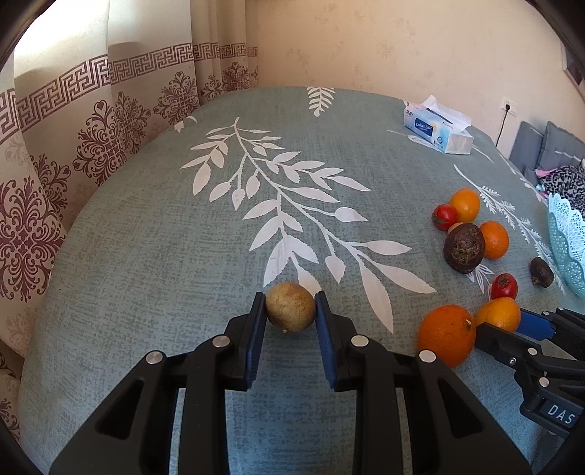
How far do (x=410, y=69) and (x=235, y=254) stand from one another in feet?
4.018

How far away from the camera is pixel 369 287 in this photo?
14.2 centimetres

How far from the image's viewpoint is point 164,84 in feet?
1.117

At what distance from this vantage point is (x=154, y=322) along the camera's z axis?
118mm

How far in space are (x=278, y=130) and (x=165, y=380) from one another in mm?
327

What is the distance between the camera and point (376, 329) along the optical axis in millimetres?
122

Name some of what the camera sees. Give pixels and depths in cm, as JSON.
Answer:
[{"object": "small tan round fruit", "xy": [290, 306], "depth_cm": 10.6}, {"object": "teal leaf-print tablecloth", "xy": [164, 255], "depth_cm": 15.3}]

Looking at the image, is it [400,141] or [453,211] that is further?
[400,141]

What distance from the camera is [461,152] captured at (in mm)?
303

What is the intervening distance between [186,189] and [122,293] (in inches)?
4.77

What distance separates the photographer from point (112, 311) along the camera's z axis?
11.4cm

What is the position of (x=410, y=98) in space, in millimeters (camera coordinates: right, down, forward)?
(616, -735, 866)

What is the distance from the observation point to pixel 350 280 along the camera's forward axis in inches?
5.84

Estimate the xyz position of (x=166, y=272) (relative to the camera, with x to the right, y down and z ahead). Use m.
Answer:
(-0.089, 0.023, 0.145)

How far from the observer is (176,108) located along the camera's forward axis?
39.8 cm

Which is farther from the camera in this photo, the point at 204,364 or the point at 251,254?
the point at 251,254

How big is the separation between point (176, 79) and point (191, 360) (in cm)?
53.6

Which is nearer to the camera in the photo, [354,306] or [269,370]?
[269,370]
